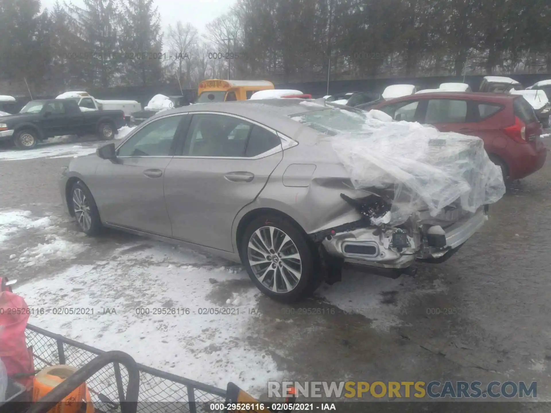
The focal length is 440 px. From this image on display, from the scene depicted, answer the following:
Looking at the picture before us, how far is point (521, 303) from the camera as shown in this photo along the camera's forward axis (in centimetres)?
362

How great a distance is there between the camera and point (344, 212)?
3.19 m

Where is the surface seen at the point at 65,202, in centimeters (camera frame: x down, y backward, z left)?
(-5, -573, 272)

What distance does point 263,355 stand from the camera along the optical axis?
121 inches

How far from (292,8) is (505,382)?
103 ft

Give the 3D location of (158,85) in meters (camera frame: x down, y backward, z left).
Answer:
(-8.65, -31.58, 8.34)

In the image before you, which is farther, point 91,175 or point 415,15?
point 415,15

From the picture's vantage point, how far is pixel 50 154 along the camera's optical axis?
13.1 m

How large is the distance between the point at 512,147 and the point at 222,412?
5686 millimetres

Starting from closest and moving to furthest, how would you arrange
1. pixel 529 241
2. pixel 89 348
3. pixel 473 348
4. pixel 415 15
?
pixel 89 348 → pixel 473 348 → pixel 529 241 → pixel 415 15

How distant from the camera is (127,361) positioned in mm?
1918

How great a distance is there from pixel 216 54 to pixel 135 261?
17.6 m

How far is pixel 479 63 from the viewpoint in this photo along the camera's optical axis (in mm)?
28984

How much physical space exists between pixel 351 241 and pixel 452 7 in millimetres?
29734

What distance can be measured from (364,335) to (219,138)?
2126 mm

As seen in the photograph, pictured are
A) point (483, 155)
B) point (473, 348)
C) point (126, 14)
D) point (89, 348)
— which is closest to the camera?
point (89, 348)

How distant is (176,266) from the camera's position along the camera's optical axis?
14.9 ft

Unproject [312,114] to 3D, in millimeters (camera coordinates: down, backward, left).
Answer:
(-865, -4152, -346)

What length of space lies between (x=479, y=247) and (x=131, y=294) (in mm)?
3625

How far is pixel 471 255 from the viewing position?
15.2 feet

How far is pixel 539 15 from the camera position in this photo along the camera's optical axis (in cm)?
2667

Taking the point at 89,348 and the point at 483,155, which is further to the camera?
the point at 483,155
